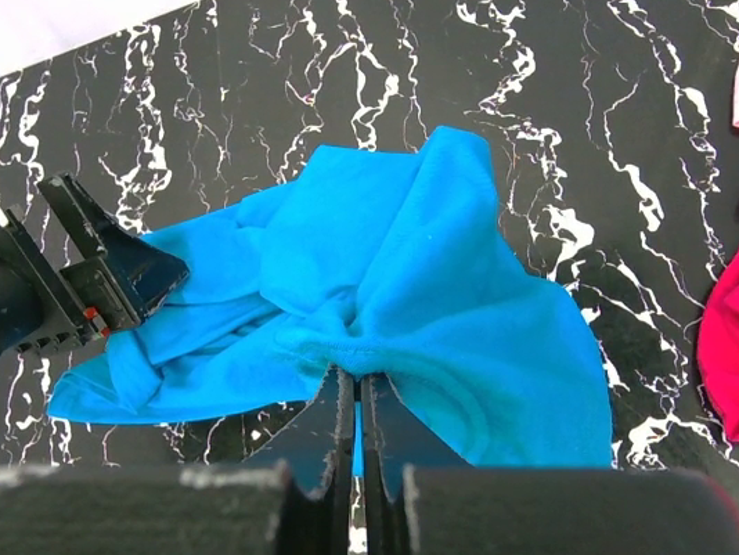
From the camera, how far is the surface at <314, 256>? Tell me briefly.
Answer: Maybe 36 centimetres.
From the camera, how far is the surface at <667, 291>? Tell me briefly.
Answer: Maybe 34 centimetres.
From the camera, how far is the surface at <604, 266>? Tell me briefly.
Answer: Maybe 36 centimetres.
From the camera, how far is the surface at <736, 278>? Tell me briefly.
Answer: Maybe 32 centimetres.
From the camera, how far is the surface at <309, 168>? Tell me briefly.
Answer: Maybe 39 centimetres.
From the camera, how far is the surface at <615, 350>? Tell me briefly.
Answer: Maybe 34 centimetres.
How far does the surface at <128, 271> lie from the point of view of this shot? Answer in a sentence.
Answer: I'd estimate 35 centimetres.
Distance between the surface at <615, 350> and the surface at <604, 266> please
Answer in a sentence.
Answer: My estimate is 6 centimetres.
